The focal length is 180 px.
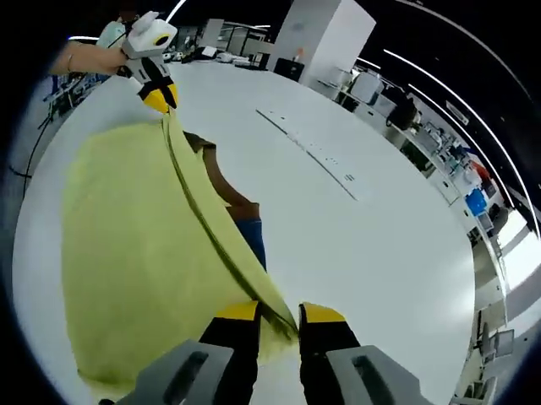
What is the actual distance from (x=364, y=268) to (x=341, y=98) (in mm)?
2661

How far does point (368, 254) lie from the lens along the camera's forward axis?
0.192m

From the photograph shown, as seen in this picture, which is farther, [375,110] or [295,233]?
[375,110]

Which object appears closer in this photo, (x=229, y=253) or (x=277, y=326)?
(x=277, y=326)

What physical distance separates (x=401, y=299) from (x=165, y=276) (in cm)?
24.9

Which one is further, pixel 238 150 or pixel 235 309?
pixel 238 150

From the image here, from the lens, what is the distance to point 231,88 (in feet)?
1.431

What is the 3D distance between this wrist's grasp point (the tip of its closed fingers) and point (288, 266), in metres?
0.030

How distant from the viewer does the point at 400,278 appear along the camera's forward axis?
0.606 ft

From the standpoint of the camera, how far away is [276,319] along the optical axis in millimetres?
114

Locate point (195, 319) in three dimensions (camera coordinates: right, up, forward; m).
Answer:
(-0.054, -0.067, 0.097)

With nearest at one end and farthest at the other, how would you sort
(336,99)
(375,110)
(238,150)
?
(238,150)
(375,110)
(336,99)

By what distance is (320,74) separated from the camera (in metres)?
1.908

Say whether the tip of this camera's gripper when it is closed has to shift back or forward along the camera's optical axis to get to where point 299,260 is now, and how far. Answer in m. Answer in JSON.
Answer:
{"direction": "forward", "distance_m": 0.033}

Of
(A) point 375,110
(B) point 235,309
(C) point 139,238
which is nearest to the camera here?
(B) point 235,309

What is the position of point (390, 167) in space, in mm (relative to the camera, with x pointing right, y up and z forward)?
(319, 145, 415)

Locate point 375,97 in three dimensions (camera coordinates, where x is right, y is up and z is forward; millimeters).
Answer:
(1196, 1484, 1556)

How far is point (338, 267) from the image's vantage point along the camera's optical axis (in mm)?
168

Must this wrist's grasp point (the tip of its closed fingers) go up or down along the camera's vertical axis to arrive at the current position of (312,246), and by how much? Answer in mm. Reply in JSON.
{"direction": "up", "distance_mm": 28}

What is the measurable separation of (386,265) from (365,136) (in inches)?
19.62

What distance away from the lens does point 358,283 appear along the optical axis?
163 mm

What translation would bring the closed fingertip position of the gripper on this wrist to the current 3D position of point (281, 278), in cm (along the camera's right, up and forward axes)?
(-0.7, 0.6, 1.8)

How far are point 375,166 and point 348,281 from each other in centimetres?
32.3

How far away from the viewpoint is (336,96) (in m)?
2.130

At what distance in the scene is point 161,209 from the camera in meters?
0.139

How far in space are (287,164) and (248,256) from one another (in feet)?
0.514

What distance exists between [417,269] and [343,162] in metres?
0.232
